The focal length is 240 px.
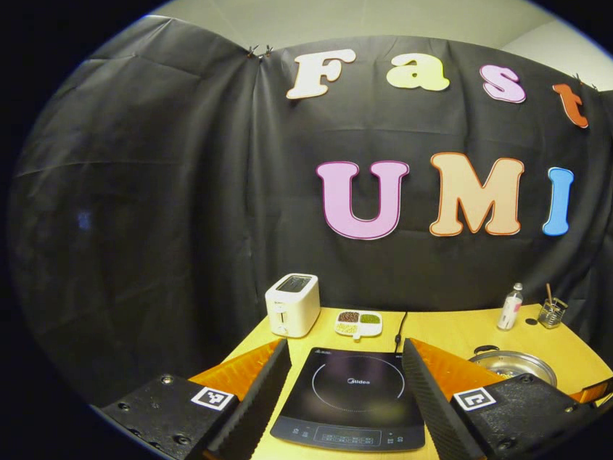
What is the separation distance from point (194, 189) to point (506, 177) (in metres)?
1.007

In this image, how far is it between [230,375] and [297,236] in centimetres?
74.0

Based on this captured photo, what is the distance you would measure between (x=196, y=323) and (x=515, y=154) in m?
1.239

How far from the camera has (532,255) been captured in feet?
1.753

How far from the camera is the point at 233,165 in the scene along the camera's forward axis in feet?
2.718

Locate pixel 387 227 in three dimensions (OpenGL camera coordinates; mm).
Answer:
(259, 10, -708)

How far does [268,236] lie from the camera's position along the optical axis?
0.877 meters

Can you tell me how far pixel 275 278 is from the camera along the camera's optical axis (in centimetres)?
89.4

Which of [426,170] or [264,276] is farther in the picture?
[264,276]

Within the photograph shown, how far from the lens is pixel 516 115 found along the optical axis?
46.2 cm

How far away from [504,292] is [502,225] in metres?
0.303

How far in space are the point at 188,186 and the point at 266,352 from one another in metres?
0.663

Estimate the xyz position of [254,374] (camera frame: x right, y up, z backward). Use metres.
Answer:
(-0.029, -0.078, -0.090)

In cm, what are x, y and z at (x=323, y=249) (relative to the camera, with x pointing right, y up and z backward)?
(5.9, -7.8, -79.6)

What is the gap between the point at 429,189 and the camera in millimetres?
637

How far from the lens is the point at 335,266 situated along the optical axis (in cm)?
78.9

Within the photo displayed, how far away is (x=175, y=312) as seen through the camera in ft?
1.850

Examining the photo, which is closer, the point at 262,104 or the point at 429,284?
the point at 429,284

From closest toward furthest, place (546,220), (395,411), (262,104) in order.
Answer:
(395,411) → (546,220) → (262,104)

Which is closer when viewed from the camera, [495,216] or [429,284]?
[495,216]

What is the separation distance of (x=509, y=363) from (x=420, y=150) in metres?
0.745

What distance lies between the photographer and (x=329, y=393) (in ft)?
1.165

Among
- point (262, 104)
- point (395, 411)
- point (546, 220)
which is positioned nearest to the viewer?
point (395, 411)
